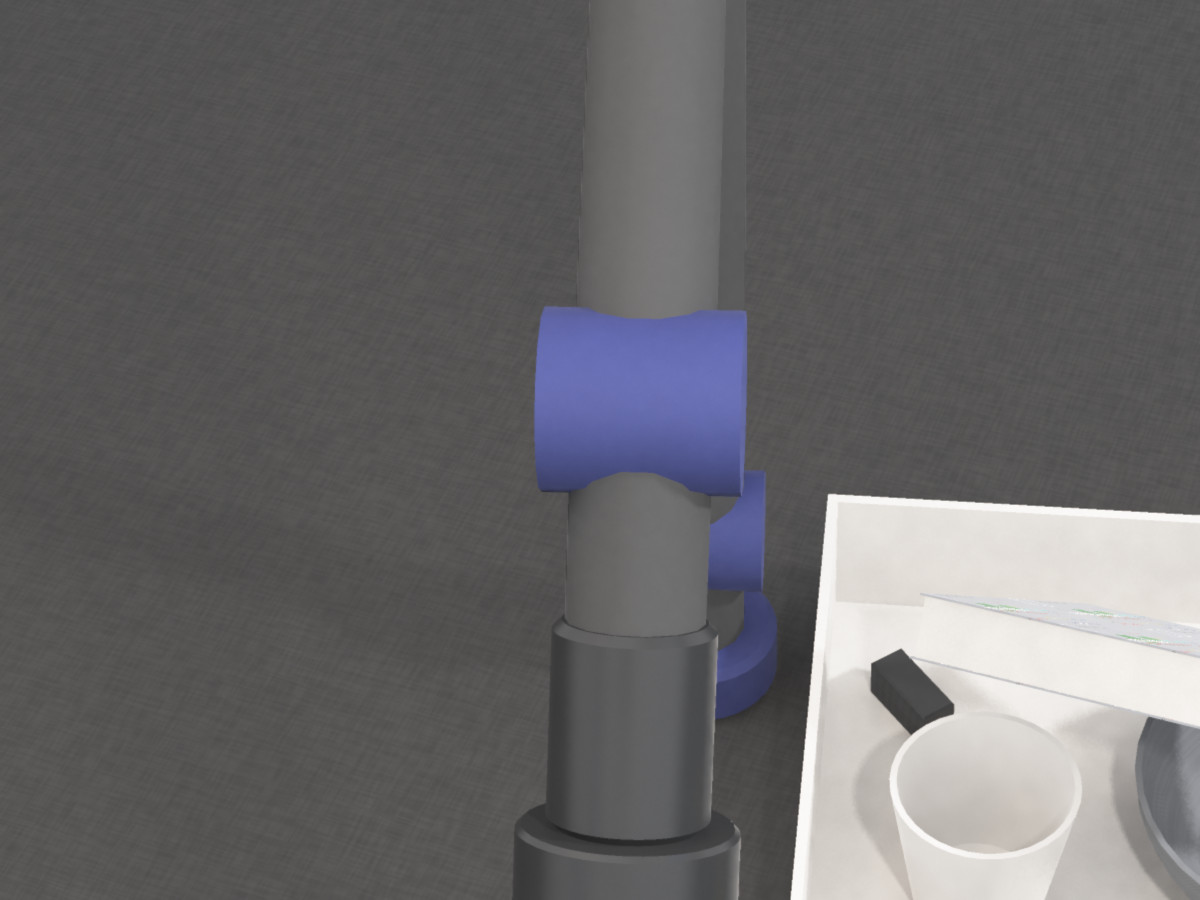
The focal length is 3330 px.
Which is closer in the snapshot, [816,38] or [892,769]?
[892,769]

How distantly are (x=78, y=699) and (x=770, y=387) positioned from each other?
0.413 metres

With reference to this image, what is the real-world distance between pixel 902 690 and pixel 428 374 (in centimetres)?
35.6

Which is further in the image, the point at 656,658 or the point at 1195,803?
the point at 1195,803

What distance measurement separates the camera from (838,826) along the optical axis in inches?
62.47

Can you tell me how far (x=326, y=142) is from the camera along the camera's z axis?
197.2 centimetres

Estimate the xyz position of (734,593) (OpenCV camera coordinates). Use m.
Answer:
(0.065, 0.069, 1.606)

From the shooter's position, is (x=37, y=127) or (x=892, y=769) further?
(x=37, y=127)

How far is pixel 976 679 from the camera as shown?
64.97 inches

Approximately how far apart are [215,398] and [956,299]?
413 millimetres

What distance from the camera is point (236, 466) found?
5.837 feet

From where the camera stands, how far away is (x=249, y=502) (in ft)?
5.773

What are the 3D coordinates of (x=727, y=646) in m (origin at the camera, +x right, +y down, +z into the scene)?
(0.062, 0.096, 1.628)

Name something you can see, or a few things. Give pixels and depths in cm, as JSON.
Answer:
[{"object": "cup", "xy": [983, 807], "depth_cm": 155.9}]

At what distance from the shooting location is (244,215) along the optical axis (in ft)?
6.322

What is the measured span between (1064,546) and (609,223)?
0.653 meters

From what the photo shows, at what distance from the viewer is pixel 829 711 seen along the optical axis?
5.376 ft

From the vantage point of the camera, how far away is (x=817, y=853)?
157.6 cm
